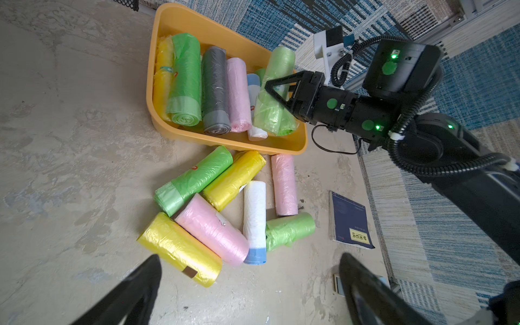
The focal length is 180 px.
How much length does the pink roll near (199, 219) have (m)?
About 0.128 m.

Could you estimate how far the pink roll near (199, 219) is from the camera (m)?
About 0.285 m.

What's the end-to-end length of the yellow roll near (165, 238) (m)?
About 0.125 m.

